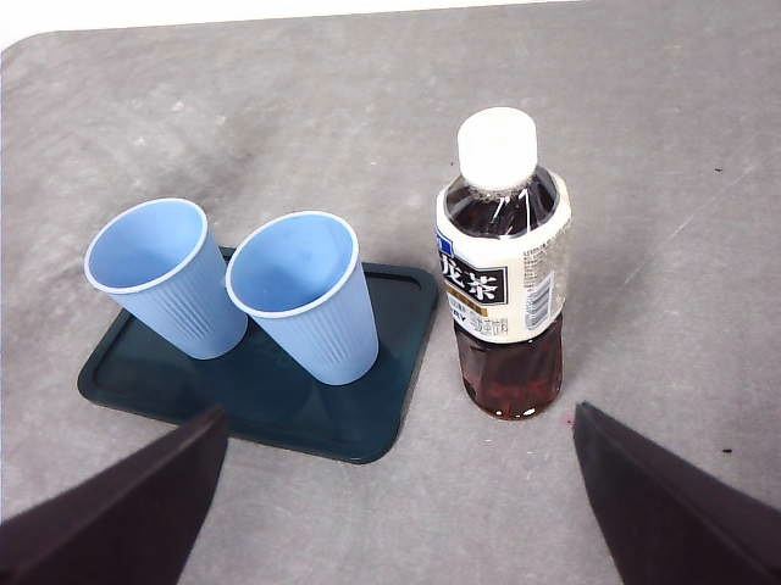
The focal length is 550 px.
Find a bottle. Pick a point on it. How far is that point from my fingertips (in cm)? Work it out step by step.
Where the fingertips would meet: pixel (404, 422), depth ≈ 12.3 cm
Bottle: pixel (503, 212), depth ≈ 22.7 cm
Forward = object depth - fingertip depth = 22.7 - 12.3 = 10.4 cm
Right of the fingertips ≈ 4.2 cm
Down from the fingertips ≈ -6.2 cm
Distance = √(forward² + right² + down²) = √(10.4² + 4.2² + (-6.2)²) = 12.8 cm
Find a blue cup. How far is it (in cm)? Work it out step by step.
Location: (155, 261)
Edges: (111, 221), (247, 320)
Size in pixels = √((247 - 111)² + (320 - 221)²) = 168 px
True size ≈ 11.8 cm
Depth = focal length · true size / size in pixels = 550 · 11.8 / 168 = 38.6 cm
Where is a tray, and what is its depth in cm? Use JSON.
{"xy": [275, 405], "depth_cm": 39.4}
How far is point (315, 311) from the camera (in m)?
0.310
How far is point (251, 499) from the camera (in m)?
0.360
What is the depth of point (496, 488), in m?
0.336
